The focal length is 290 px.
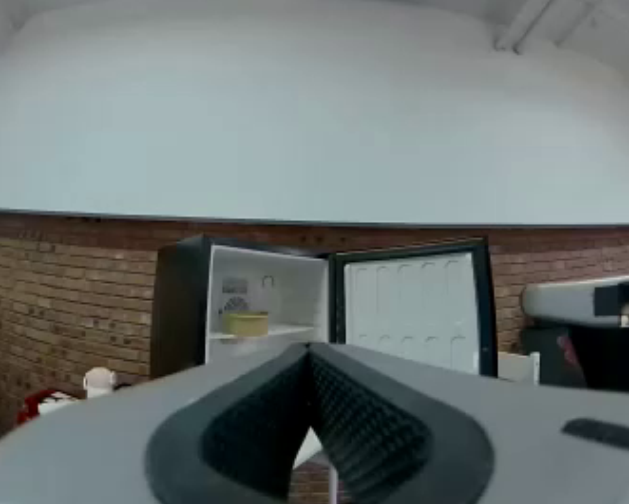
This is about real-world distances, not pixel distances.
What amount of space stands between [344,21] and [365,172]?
1086 mm

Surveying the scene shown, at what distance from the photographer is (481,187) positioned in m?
1.385

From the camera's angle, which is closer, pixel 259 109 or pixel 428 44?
pixel 259 109

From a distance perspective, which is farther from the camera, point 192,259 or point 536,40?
point 536,40

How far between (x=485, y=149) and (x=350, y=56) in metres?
0.953

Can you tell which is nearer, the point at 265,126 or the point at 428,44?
the point at 265,126

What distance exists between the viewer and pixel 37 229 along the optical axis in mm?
1211

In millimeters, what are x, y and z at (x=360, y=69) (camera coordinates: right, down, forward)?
(273, -1024, 1403)

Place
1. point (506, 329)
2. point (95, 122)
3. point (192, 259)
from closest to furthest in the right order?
point (192, 259) < point (95, 122) < point (506, 329)

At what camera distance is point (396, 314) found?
2.413 ft

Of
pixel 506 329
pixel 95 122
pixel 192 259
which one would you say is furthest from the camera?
pixel 506 329

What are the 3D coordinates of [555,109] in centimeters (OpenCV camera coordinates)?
(178.4, -94.4, 156.9)

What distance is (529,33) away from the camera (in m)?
1.407

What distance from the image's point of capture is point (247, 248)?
664 millimetres

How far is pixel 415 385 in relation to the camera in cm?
8.1

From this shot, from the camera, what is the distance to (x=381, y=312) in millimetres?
759

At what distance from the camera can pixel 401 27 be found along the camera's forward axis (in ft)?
4.925

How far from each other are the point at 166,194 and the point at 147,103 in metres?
0.559

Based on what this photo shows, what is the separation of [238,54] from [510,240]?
6.333 ft

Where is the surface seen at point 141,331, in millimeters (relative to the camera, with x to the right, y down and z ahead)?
(-790, 397, 1218)

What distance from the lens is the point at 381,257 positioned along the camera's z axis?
770mm

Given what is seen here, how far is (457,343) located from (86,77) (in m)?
2.187

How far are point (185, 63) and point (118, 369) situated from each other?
5.387 feet
